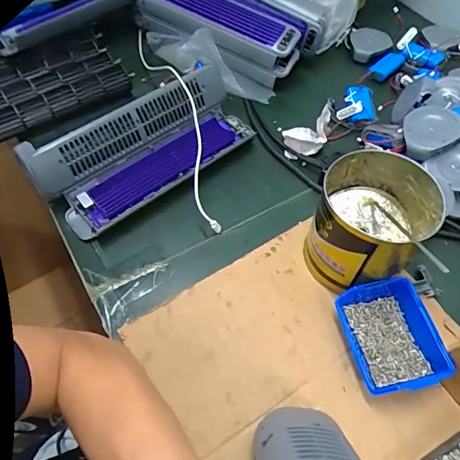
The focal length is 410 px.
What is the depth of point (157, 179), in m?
0.570
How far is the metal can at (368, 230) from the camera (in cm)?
46.9
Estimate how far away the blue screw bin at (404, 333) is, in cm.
44.0
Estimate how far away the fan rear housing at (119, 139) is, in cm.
57.1
